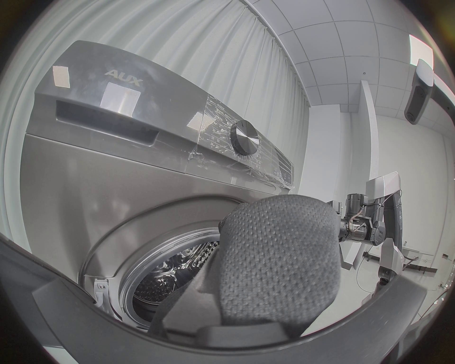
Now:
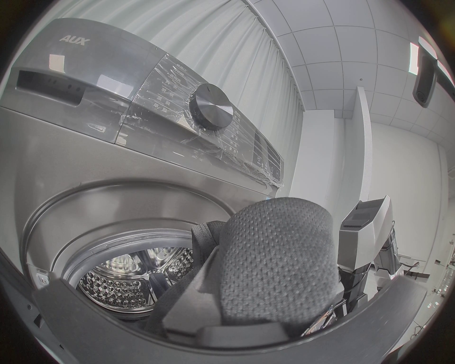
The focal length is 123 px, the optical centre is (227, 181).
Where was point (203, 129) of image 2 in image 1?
[240, 156]
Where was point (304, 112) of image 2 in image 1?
[310, 108]
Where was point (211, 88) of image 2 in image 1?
[244, 124]
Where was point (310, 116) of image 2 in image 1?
[316, 112]
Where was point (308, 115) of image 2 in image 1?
[314, 110]
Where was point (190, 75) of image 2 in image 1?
[227, 112]
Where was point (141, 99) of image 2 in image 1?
[202, 141]
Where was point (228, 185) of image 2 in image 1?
[254, 192]
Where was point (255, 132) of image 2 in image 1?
[272, 148]
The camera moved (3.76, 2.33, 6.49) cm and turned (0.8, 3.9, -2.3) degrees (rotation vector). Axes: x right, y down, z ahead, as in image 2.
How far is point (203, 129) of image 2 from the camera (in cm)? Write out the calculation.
Same point in image 1: (240, 156)
Lens distortion: small
Corrected for the turn = (240, 156) rotated by (-0.8, -3.9, 2.3) degrees = (233, 158)
Disparity in x = 233 - 203 = 30 px
Pixels from centre = 233 - 227 = 6 px
Depth = (focal length * move right - pixels from centre * move ahead) / disparity = (123 * 3.76 - 6 * 6.49) / 30 = (462.48 - 38.94) / 30 = 423.54 / 30 = 14.1 cm
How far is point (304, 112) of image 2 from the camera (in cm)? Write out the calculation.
Same point in image 1: (310, 108)
Lens distortion: too large to triangulate
Depth ≈ 248.6 cm
